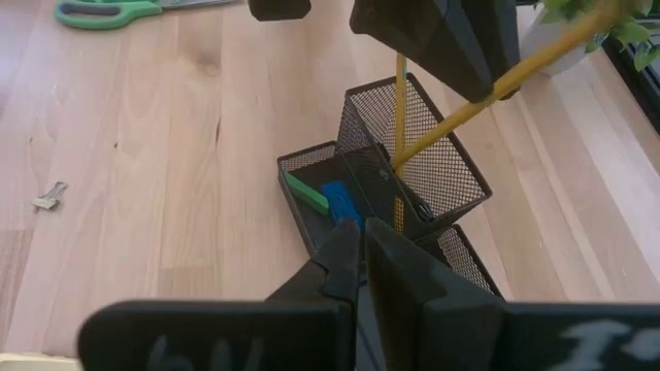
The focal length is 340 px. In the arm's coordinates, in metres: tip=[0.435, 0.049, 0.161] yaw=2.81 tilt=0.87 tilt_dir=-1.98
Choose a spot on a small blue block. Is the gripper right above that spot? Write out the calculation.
Small blue block: pixel (333, 190)
Where the gripper would land: (321, 314)
Gap right in the picture ≈ 0.008 m
Gap up in the picture ≈ 0.099 m
Picture right, in the arm's axes = (cos(yaw), sin(yaw)) = (cos(2.81), sin(2.81)) = (-0.946, 0.326)
Picture up, in the arm's axes = (-sin(yaw), cos(yaw)) = (-0.326, -0.946)
Move = gap right × picture right + gap up × picture up = 0.008 × (-0.946, 0.326) + 0.099 × (-0.326, -0.946) = (-0.040, -0.091) m
Goal = tip + move = (0.435, 0.049) + (-0.040, -0.091) = (0.395, -0.042) m
Distance to move = √((-0.040)² + (-0.091)²) = 0.099 m
Lined up (within 0.02 m)? 0.099 ≥ 0.02, so no
